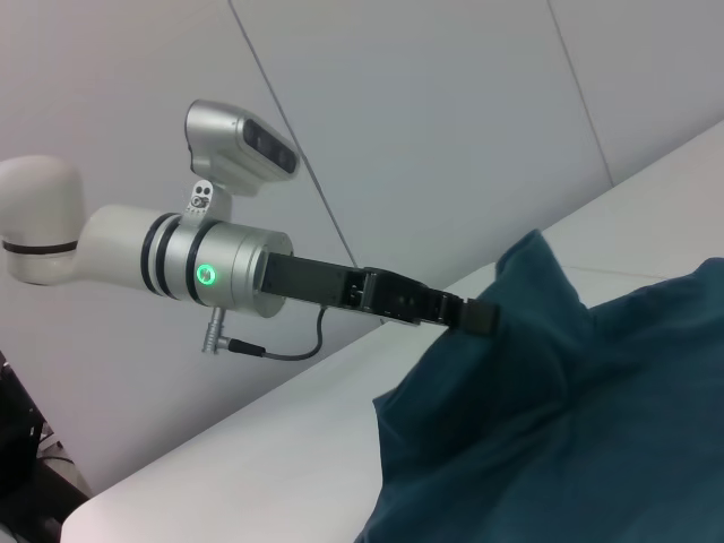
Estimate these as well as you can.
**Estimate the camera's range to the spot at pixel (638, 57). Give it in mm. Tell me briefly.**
Around 962 mm.

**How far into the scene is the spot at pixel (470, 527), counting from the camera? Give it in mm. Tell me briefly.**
Estimated at 410 mm.

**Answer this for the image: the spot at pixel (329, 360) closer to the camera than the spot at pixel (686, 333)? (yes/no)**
No

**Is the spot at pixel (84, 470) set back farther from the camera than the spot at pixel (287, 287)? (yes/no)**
Yes

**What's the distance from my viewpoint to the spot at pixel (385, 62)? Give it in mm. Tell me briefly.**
Around 851 mm.

